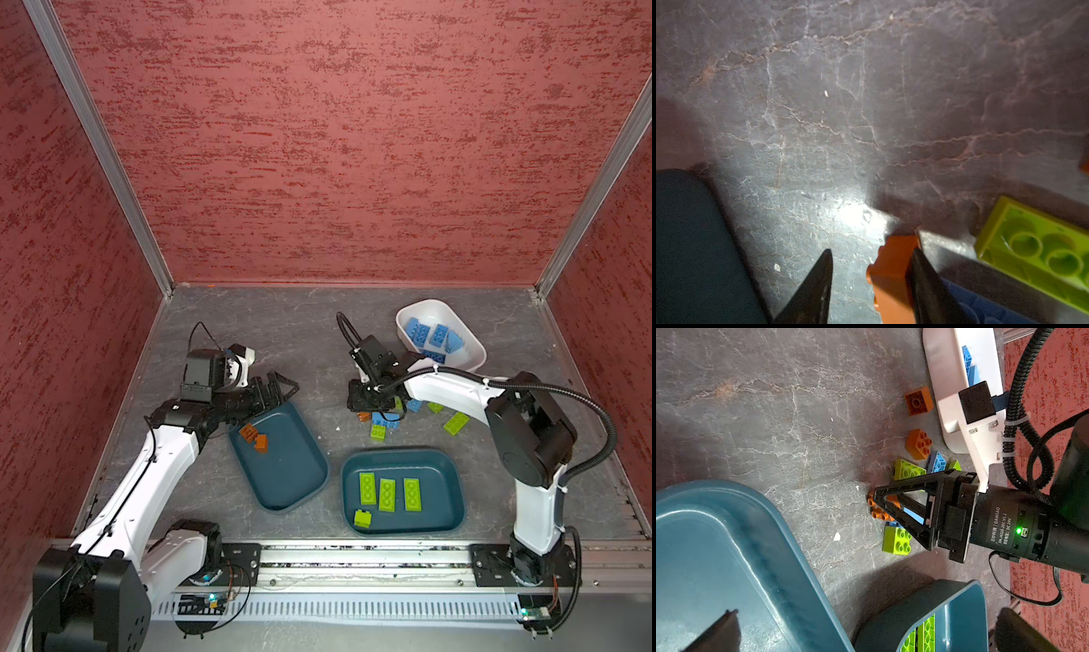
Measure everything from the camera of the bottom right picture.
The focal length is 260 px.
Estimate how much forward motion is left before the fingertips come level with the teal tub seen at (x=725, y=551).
~9.7 centimeters
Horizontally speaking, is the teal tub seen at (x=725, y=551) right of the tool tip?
no
